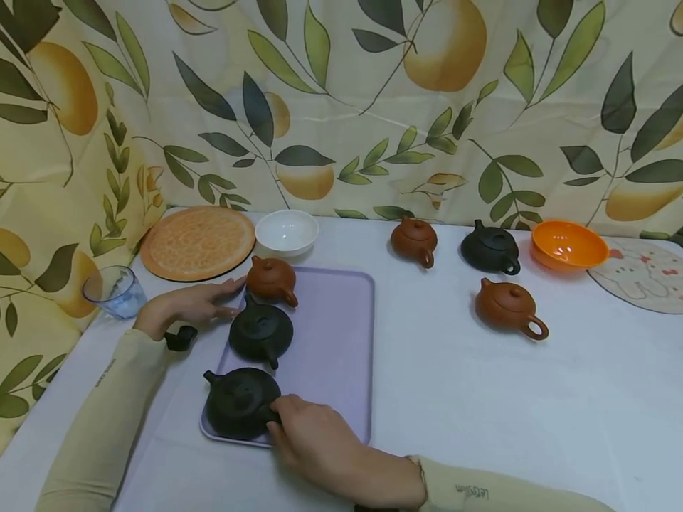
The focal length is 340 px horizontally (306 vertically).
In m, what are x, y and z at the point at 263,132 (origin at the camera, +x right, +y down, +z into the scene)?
(-0.128, -0.224, 0.547)

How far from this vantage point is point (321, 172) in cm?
60.3

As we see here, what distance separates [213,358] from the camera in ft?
1.54

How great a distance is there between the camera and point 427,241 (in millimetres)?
586

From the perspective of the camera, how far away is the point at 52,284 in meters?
0.42

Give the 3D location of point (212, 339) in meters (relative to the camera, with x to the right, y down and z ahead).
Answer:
(-0.192, 0.138, 0.491)

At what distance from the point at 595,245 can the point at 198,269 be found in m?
0.68

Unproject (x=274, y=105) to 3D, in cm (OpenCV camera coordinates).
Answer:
(-10.2, -25.2, 50.6)

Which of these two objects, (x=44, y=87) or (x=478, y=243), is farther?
(x=478, y=243)

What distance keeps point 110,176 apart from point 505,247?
2.079 feet

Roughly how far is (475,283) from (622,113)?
0.32 meters

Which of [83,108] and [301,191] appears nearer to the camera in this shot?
[83,108]

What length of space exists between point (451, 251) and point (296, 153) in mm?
339

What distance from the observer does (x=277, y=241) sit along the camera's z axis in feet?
2.05

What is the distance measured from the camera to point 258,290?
20.70 inches

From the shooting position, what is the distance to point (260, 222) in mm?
621

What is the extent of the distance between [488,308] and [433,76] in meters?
0.37

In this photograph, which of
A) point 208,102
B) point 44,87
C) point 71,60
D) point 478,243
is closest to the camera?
point 44,87

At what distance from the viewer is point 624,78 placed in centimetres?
45.2

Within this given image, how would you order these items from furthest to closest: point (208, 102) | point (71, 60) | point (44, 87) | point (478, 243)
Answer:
point (478, 243) → point (208, 102) → point (71, 60) → point (44, 87)

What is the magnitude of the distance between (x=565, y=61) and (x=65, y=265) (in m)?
0.71

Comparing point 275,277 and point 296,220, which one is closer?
point 275,277

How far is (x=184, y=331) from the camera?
47.5 cm
